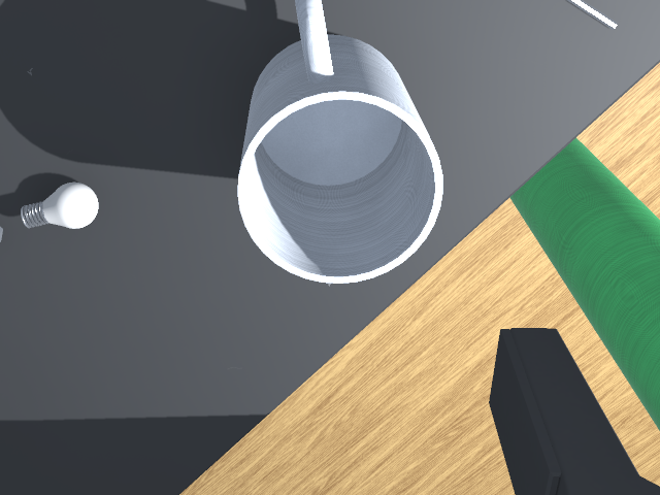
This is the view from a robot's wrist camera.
Q1. If you measured straight from the bulb located at [63, 207] to the mug located at [336, 160] with a ruler, what would you get? Use a full sentence.
A1. In the real scene, the bulb located at [63, 207] and the mug located at [336, 160] are separated by 5.4 inches, point to point.

Q2. Tell me the distance from the camera to the mug located at [336, 160]. Use a full sentence.
A2. The mug located at [336, 160] has a depth from the camera of 16.5 inches.

Q3. How much distance separates the camera from the bulb located at [63, 207]? Use a full sentence.
A3. The camera is separated from the bulb located at [63, 207] by 15.9 inches.

Q4. Guess how far the surface at [27, 331] is from the lens. Use a full sentence.
A4. Judging by eye, the surface at [27, 331] is 18.0 inches from the camera.

Q5. What's the depth of the surface at [151, 137] in this frame? Use a full sentence.
A5. In camera coordinates, the surface at [151, 137] has a depth of 16.3 inches.

